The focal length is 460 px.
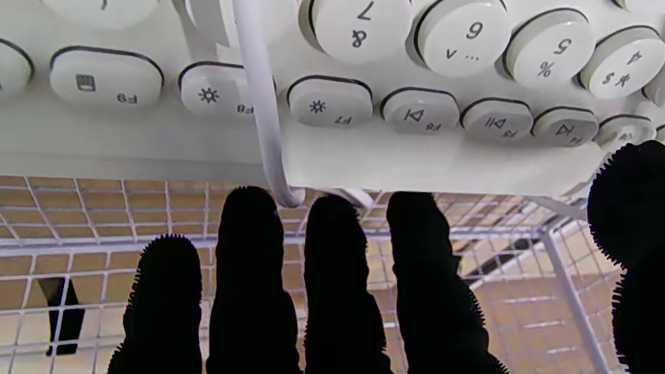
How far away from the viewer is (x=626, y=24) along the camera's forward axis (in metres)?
0.08

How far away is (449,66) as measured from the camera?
8.2 cm

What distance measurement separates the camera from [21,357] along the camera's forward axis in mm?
334

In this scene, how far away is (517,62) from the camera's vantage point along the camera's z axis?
0.08 metres

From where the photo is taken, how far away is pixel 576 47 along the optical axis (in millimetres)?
82

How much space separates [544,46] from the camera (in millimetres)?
82

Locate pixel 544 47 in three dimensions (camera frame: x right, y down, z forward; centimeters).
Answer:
(4.0, -2.6, 8.2)

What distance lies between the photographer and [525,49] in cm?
8.1

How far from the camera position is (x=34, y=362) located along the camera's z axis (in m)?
0.34

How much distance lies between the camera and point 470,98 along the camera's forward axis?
9.3cm
